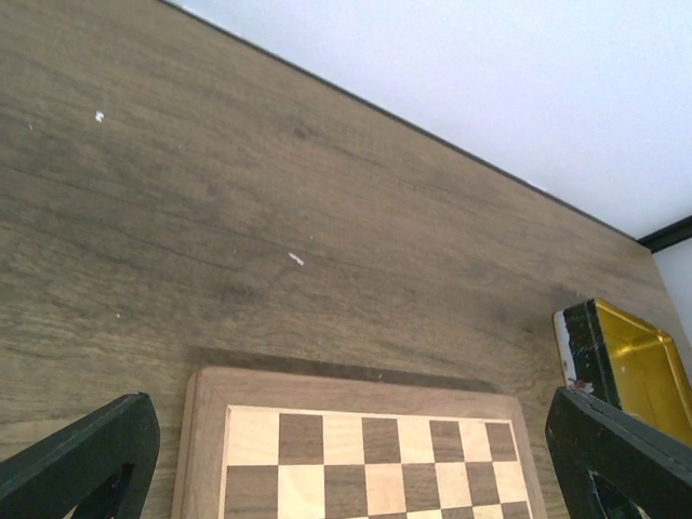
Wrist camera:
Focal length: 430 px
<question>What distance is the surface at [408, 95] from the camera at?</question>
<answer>That's 542 mm.</answer>
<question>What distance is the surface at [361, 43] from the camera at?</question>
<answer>That's 479 mm.</answer>
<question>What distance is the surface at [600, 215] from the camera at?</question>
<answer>That's 778 mm.</answer>
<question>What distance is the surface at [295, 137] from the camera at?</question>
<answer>That's 419 mm.</answer>
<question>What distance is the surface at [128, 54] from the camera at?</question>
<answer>That's 355 mm.</answer>
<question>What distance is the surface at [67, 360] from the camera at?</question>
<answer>That's 237 mm.</answer>
